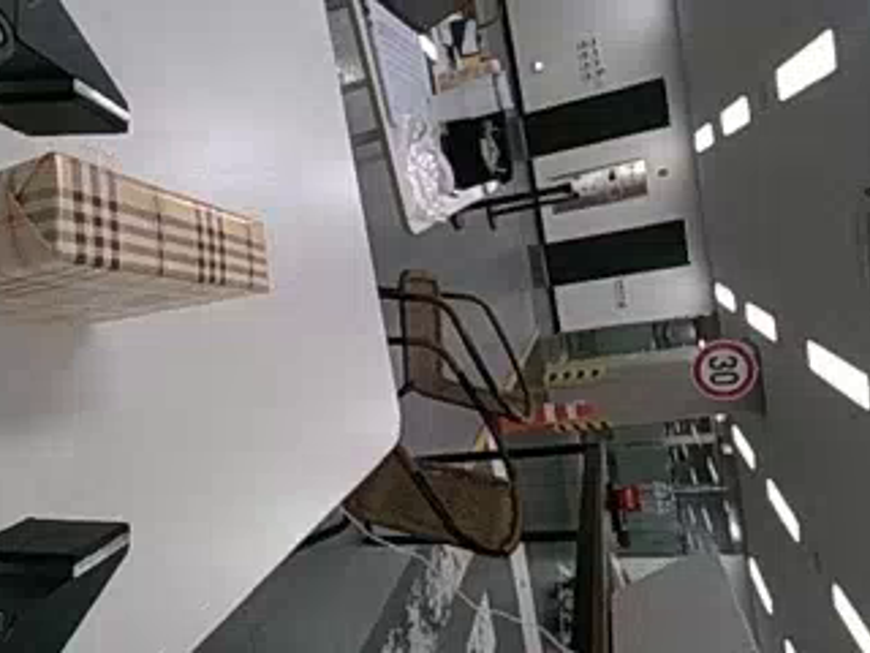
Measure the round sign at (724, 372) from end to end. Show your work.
Physical span ≈ 44.9 cm
Edge pixels: (724, 341), (724, 398)
Span in the image = 398 - 341 = 57 px
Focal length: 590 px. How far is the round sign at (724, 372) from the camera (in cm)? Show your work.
Distance from the camera = focal length · physical span / span in the image = 590 · 44.9 / 57 = 464.8 cm
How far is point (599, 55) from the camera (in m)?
9.424
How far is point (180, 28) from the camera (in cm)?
41.5
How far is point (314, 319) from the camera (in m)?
0.536
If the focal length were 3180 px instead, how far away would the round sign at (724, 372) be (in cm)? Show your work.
Distance from the camera = focal length · physical span / span in the image = 3180 · 44.9 / 57 = 2504.9 cm
